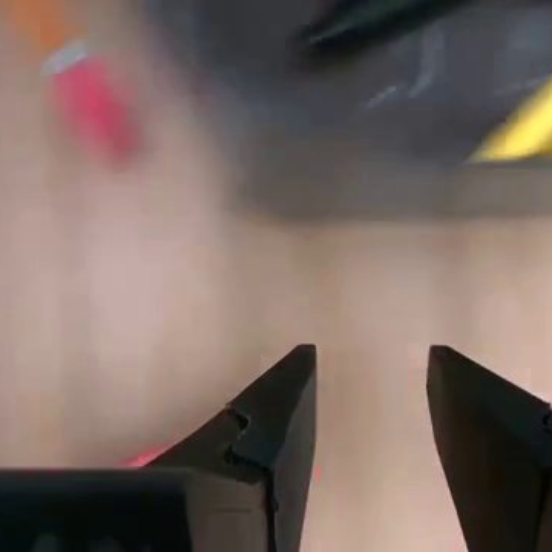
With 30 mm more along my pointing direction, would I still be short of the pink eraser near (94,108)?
Yes
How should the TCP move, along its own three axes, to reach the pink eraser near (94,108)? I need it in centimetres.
left by 7.3, then up by 5.2, then forward by 4.4
